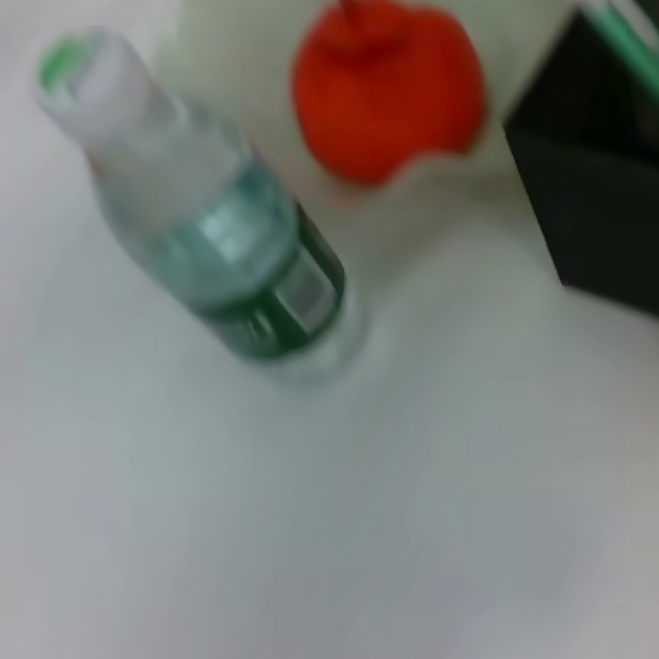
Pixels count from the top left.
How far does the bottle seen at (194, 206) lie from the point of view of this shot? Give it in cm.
The camera is 34.2 cm from the bottle seen at (194, 206).
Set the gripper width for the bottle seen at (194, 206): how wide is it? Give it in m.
0.056 m wide.
